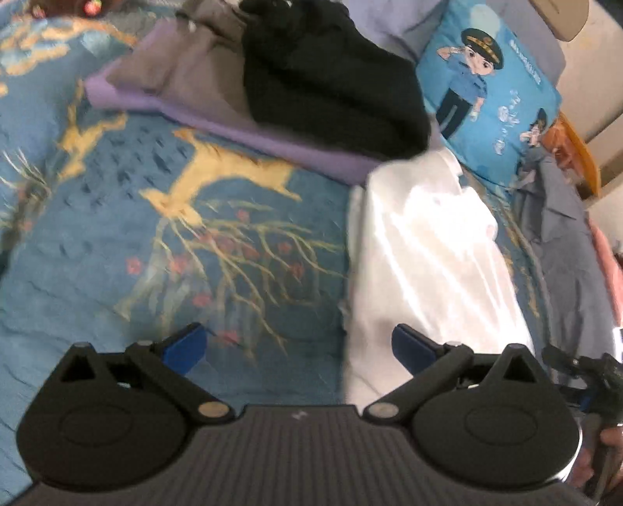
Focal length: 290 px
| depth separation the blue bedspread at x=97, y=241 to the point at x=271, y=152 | 0.078 meters |
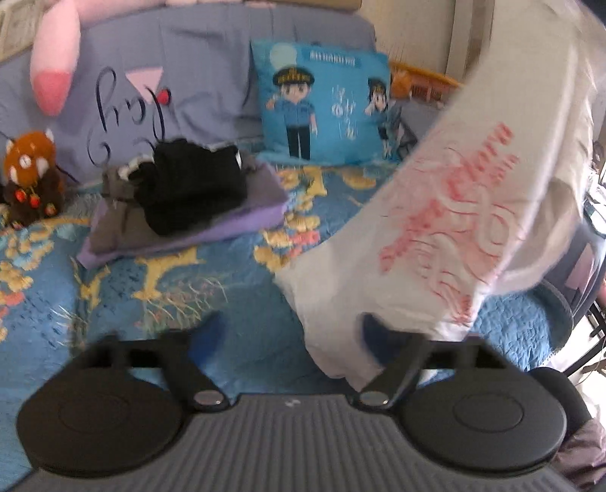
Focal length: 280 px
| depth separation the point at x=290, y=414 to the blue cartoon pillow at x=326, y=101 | 0.635 meters |
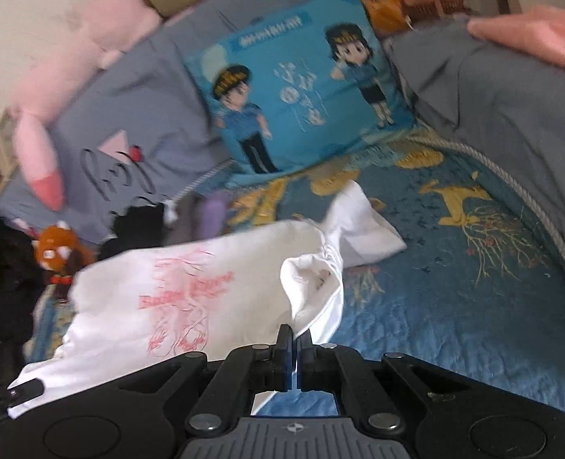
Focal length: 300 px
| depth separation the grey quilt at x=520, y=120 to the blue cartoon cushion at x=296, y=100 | 0.290 meters |
